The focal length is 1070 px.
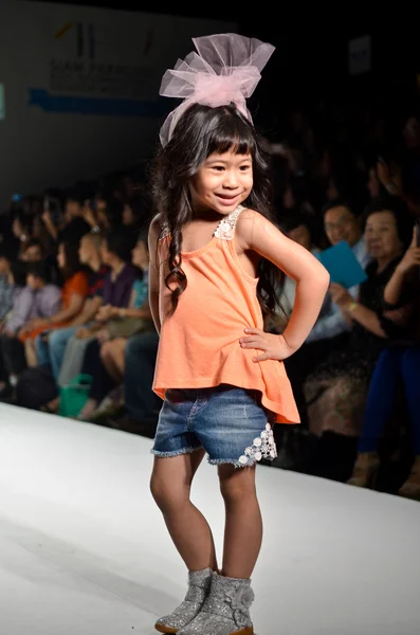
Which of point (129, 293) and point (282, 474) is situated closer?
point (282, 474)

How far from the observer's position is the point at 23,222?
6.26 m

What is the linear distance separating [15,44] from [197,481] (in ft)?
12.3

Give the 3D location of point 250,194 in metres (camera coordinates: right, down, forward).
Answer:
(0.08, -0.24, 2.10)

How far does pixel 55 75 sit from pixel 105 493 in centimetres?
375

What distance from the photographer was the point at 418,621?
2.12 m

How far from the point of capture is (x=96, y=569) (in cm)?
248

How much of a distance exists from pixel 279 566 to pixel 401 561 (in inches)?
11.7

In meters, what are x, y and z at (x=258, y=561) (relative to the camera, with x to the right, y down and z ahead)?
(0.12, 0.58, 2.54)

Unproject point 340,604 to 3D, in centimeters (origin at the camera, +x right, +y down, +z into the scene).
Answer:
(27, 59, 221)

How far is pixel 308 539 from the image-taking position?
2750mm

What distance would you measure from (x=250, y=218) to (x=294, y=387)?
6.61 feet

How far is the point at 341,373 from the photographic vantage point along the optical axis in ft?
12.1

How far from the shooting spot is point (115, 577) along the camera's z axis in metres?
2.42

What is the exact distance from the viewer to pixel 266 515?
300cm

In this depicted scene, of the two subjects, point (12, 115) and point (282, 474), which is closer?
point (282, 474)

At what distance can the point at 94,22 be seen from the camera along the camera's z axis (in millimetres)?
6418

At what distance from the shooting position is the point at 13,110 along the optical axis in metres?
6.49

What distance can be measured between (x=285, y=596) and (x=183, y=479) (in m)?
0.44

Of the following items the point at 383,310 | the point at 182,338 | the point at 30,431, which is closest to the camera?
the point at 182,338

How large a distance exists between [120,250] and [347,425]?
1908 millimetres

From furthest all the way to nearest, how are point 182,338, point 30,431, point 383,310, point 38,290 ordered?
point 38,290
point 30,431
point 383,310
point 182,338
